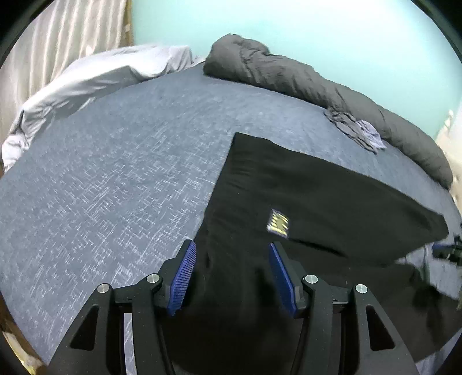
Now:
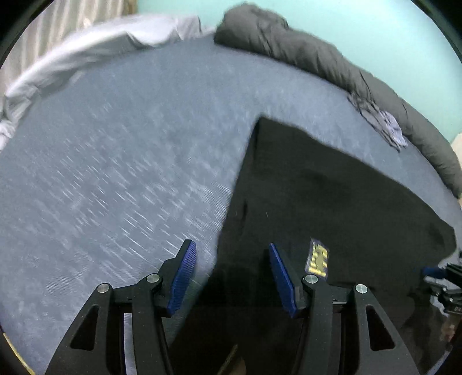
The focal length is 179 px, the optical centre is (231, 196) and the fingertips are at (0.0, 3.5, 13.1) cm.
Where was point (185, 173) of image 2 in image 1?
[183, 174]
